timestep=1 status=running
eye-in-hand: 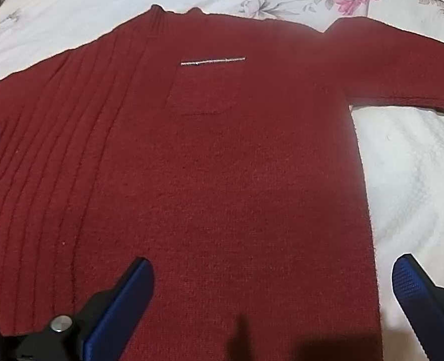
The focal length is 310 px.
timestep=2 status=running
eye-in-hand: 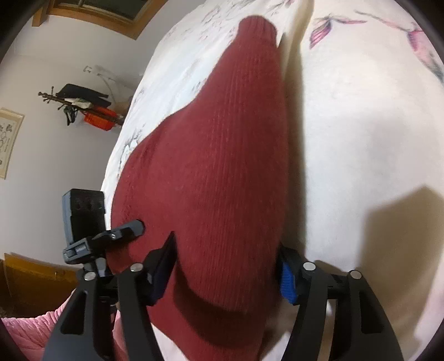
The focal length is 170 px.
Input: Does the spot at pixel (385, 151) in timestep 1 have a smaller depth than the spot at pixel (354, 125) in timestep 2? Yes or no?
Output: No
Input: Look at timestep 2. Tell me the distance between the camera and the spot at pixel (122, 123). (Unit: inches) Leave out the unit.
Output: 75.4
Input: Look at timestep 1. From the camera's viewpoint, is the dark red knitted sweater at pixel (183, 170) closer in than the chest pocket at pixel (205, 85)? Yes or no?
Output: Yes
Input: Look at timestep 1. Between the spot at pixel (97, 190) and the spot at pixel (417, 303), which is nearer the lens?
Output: spot at pixel (417, 303)
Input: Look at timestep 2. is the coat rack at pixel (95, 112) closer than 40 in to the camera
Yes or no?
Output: No
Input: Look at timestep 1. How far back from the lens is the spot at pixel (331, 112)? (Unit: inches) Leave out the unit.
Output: 11.2
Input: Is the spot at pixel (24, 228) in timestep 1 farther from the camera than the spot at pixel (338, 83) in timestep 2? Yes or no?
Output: Yes
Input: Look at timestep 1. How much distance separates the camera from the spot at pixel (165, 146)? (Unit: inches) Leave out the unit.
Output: 12.0
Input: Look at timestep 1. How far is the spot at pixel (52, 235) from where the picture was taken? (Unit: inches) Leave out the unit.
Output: 10.4
